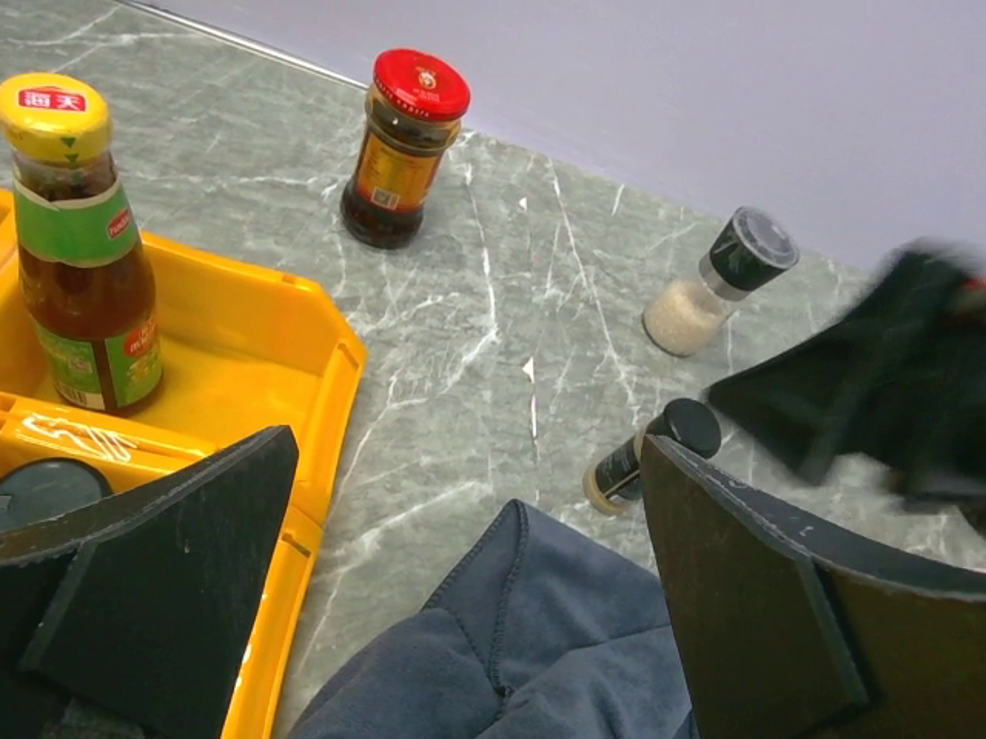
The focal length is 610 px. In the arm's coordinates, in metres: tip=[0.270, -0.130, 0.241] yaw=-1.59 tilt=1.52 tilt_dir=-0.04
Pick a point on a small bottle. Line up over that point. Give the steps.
Small bottle: at (755, 250)
Where the gripper would land: (307, 638)
Gap right in the picture ≈ 0.255 m
Gap up in the picture ≈ 0.271 m
Picture right, in the arm's axes = (cos(yaw), sin(yaw)) = (cos(-1.59), sin(-1.59)) = (-0.019, -1.000)
Picture up, in the arm's axes = (-sin(yaw), cos(yaw)) = (1.000, -0.019)
Move = gap right * picture right + gap up * picture up = 0.255 * (-0.019, -1.000) + 0.271 * (1.000, -0.019) = (0.266, -0.260) m
New position = tip + move = (0.270, -0.130) + (0.266, -0.260) = (0.536, -0.390) m
Length of the move = sqrt(0.266^2 + (-0.260)^2) = 0.372 m
Already lined up (within 0.02 m)? 0.372 >= 0.02, so no
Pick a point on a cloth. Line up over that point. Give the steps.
Cloth: at (543, 639)
Where the gripper would land: (307, 638)
Gap right in the picture ≈ 0.135 m
Gap up in the picture ≈ 0.012 m
Picture right, in the arm's axes = (cos(yaw), sin(yaw)) = (cos(-1.59), sin(-1.59)) = (-0.019, -1.000)
Picture up, in the arm's axes = (-sin(yaw), cos(yaw)) = (1.000, -0.019)
Move = gap right * picture right + gap up * picture up = 0.135 * (-0.019, -1.000) + 0.012 * (1.000, -0.019) = (0.009, -0.135) m
New position = tip + move = (0.270, -0.130) + (0.009, -0.135) = (0.279, -0.265) m
Length of the move = sqrt(0.009^2 + (-0.135)^2) = 0.135 m
Already lined up (within 0.02 m)? 0.135 >= 0.02, so no
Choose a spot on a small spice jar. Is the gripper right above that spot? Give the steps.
Small spice jar: at (419, 96)
Where the gripper would land: (307, 638)
Gap right in the picture ≈ -0.012 m (measured in the arm's xy plane; from this camera angle, the point appears right of the landing spot)
Gap up in the picture ≈ 0.296 m
Picture right, in the arm's axes = (cos(yaw), sin(yaw)) = (cos(-1.59), sin(-1.59)) = (-0.019, -1.000)
Picture up, in the arm's axes = (-sin(yaw), cos(yaw)) = (1.000, -0.019)
Move = gap right * picture right + gap up * picture up = -0.012 * (-0.019, -1.000) + 0.296 * (1.000, -0.019) = (0.296, 0.006) m
New position = tip + move = (0.270, -0.130) + (0.296, 0.006) = (0.566, -0.124) m
Length of the move = sqrt(0.296^2 + 0.006^2) = 0.296 m
Lined up (within 0.02 m)? 0.296 >= 0.02, so no
